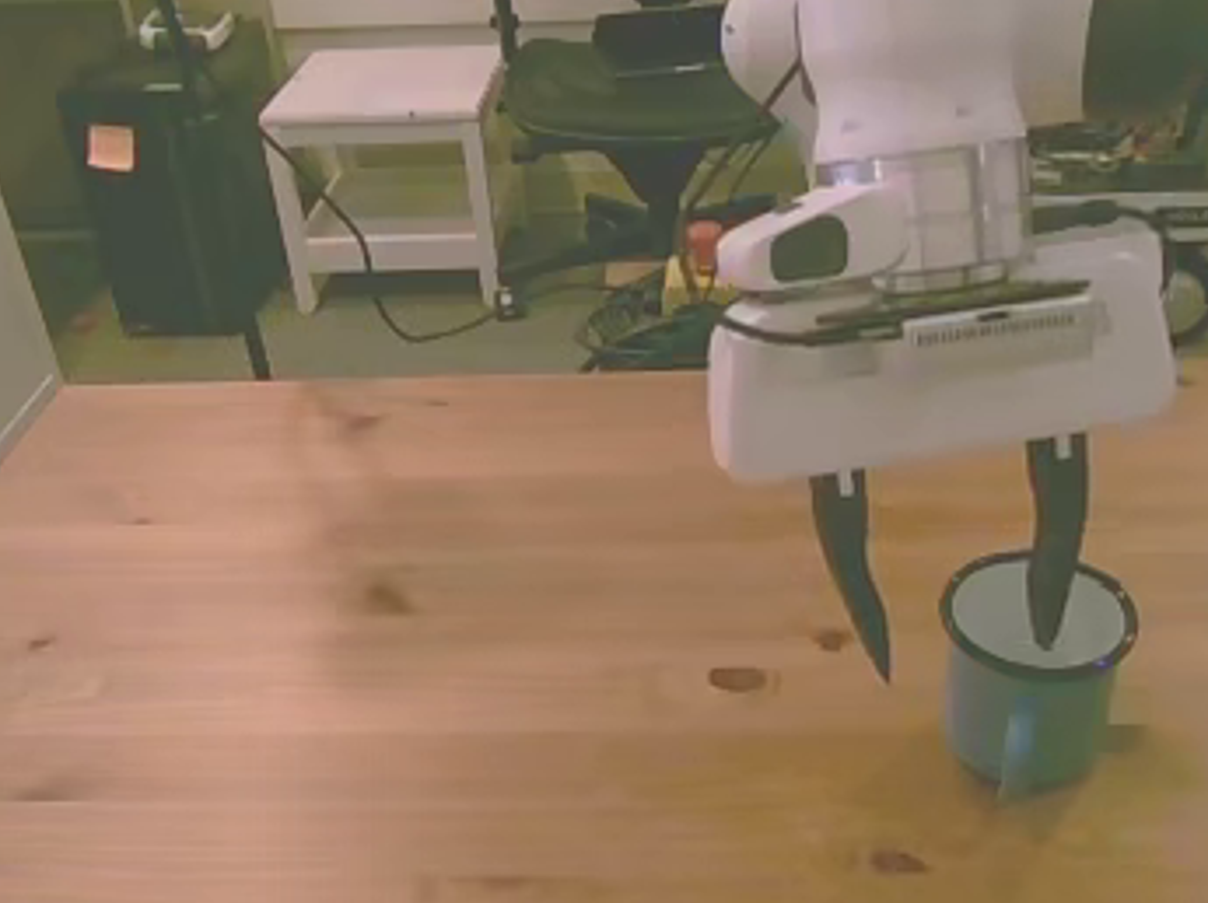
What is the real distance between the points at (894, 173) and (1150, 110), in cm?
14.5
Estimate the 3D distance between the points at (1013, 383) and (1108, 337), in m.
0.045
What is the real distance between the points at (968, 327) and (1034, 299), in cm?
3.0
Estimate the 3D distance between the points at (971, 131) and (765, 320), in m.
0.107
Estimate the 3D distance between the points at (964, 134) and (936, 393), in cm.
10.7
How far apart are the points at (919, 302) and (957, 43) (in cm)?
10.0
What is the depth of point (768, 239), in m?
0.544
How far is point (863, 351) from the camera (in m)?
0.571
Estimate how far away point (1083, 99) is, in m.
0.602
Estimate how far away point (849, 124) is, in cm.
54.4
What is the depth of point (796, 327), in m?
0.558
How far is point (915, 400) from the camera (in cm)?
57.5
